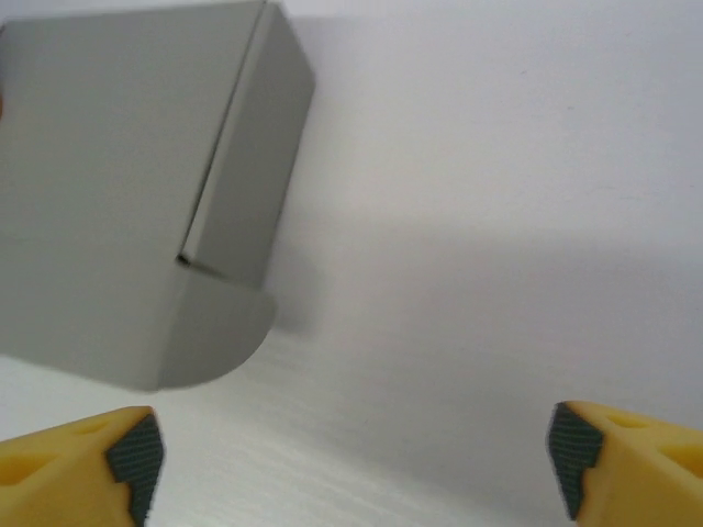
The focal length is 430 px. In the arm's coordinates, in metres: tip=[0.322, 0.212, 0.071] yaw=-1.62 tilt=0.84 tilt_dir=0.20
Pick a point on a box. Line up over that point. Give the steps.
Box: pixel (121, 187)
Going straight down, the gripper lands at: (401, 423)
Offset right in the picture ~ -0.077 m
Offset up in the picture ~ 0.070 m
Picture right, in the arm's axes = (cos(yaw), sin(yaw)) = (cos(-1.62), sin(-1.62)) = (-0.049, -0.999)
Picture up, in the arm's axes = (-sin(yaw), cos(yaw)) = (0.999, -0.049)
Move = offset right * picture right + offset up * picture up = -0.077 * (-0.049, -0.999) + 0.070 * (0.999, -0.049) = (0.074, 0.073) m
Goal = tip + move = (0.322, 0.212) + (0.074, 0.073) = (0.396, 0.285) m
Distance to move = sqrt(0.074**2 + 0.073**2) = 0.104 m
Lined up before the move (within 0.02 m)? 0.104 >= 0.02, so no
